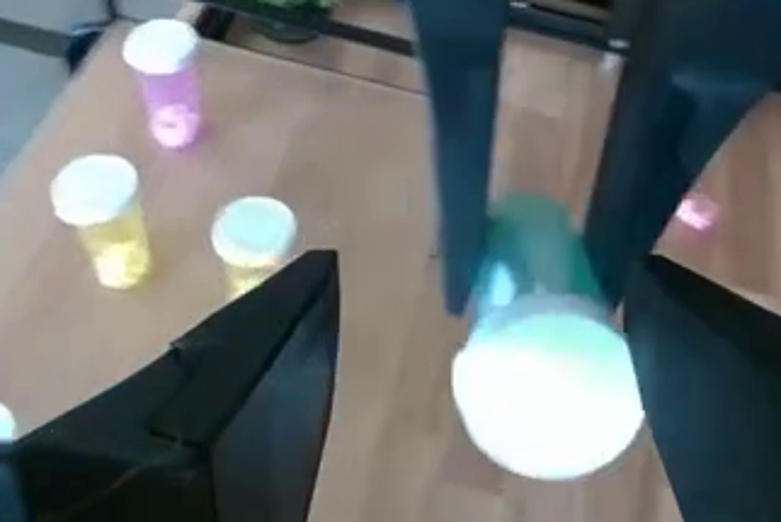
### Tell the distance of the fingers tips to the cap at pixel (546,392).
Close to 2.2 cm.

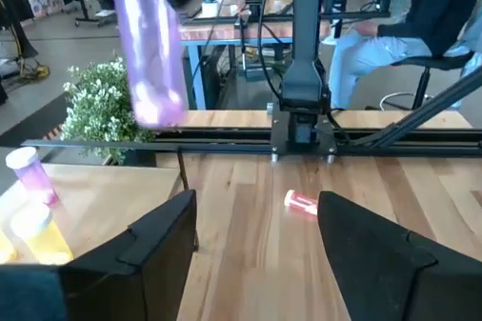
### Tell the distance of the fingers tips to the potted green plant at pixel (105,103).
Close to 41.7 cm.

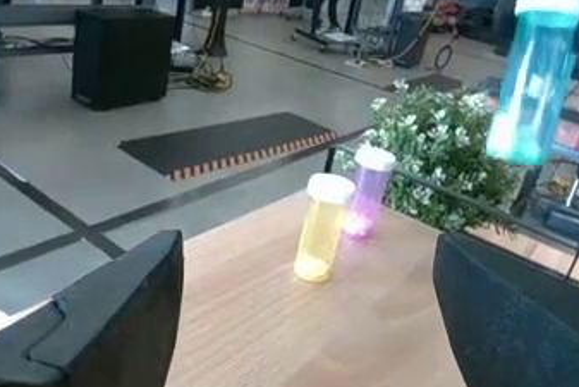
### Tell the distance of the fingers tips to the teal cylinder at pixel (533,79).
Close to 12.7 cm.

